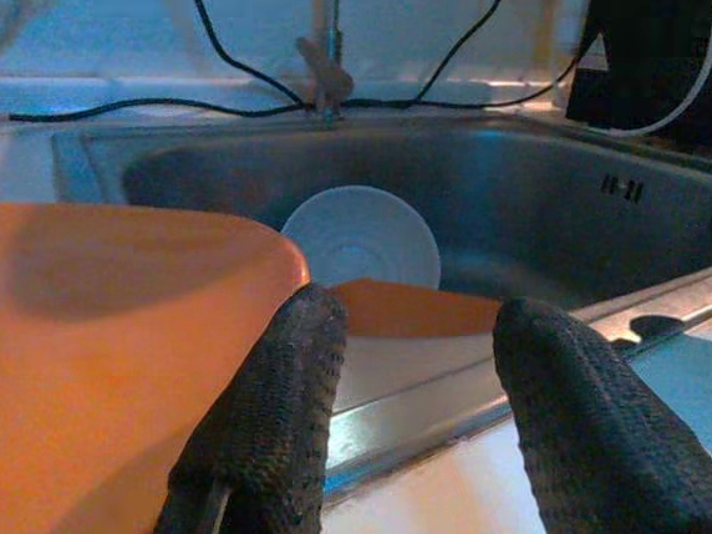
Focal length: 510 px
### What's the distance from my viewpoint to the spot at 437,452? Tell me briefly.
In this image, the depth of the spot at 437,452 is roughly 135 mm.

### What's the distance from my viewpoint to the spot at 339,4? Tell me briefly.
In this image, the depth of the spot at 339,4 is roughly 584 mm.

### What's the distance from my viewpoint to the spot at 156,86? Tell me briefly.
In this image, the depth of the spot at 156,86 is roughly 523 mm.

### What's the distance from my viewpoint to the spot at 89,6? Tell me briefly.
In this image, the depth of the spot at 89,6 is roughly 469 mm.

